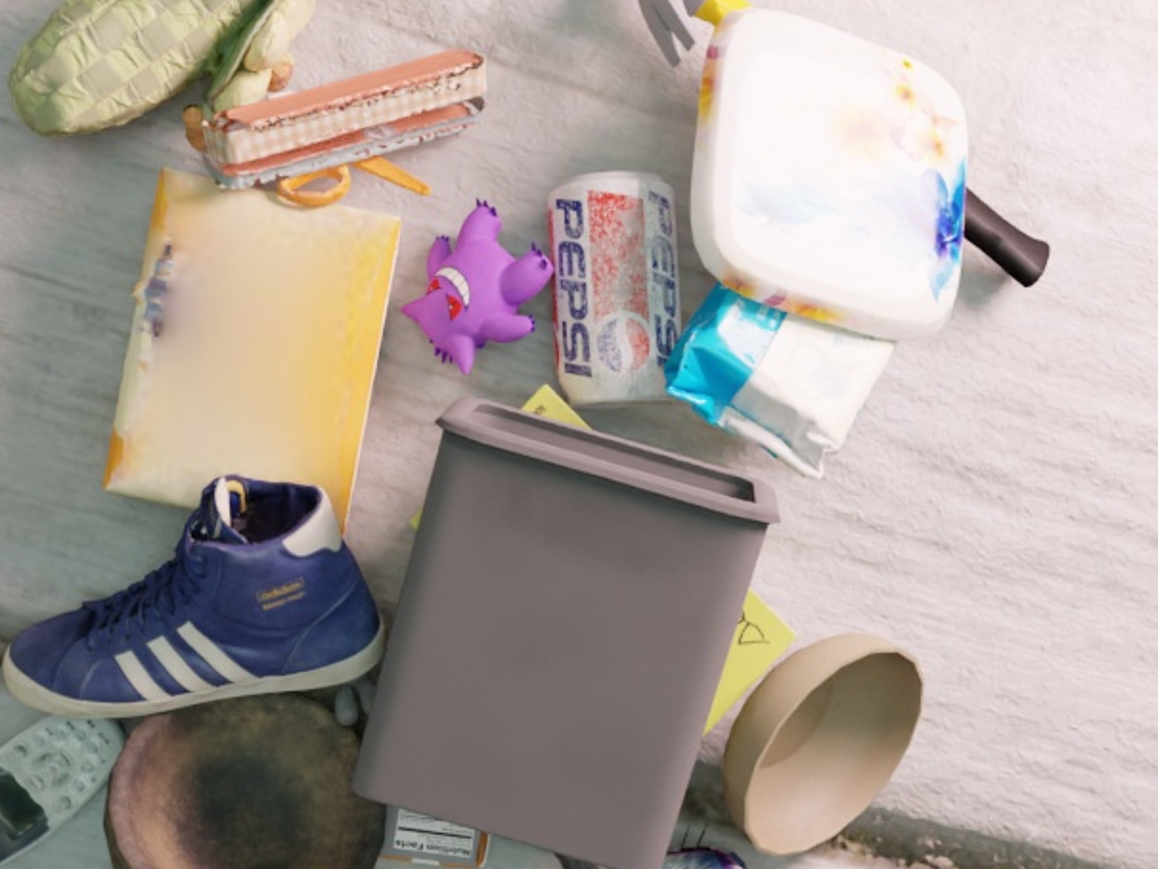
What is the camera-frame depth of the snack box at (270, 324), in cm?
105.1
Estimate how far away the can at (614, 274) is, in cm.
107.8
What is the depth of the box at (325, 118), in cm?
103.6
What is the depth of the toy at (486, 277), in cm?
107.9
